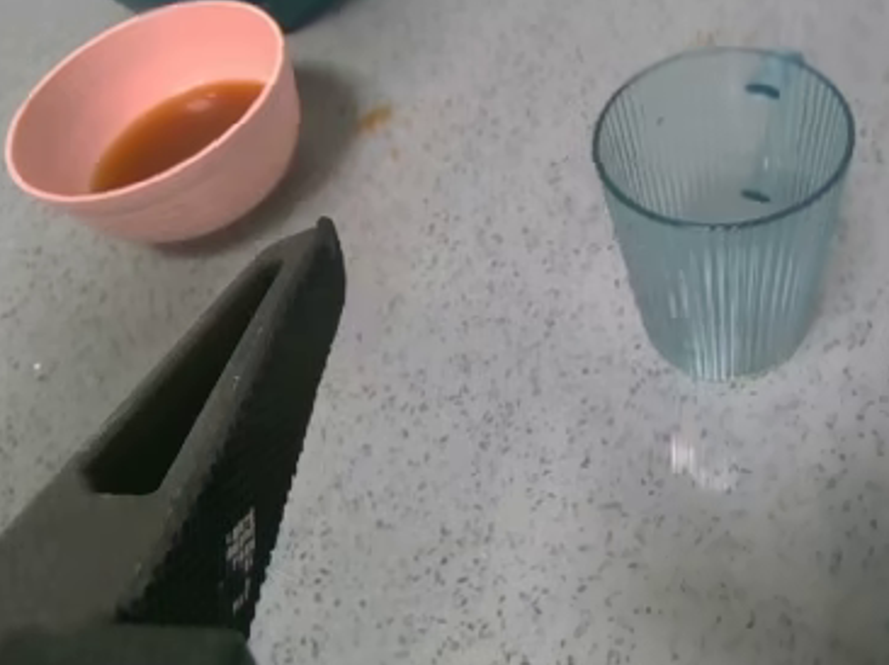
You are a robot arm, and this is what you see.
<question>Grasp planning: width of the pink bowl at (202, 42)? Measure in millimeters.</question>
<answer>141 mm</answer>
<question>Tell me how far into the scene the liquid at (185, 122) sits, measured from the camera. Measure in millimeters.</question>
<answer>It's about 453 mm away.</answer>
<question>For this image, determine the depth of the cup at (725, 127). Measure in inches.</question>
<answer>About 12.2 in.</answer>
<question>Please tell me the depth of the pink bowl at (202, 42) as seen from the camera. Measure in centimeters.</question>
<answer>The camera is 44.6 cm from the pink bowl at (202, 42).</answer>
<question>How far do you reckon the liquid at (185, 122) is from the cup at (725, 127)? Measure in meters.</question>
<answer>The distance is about 0.317 m.</answer>
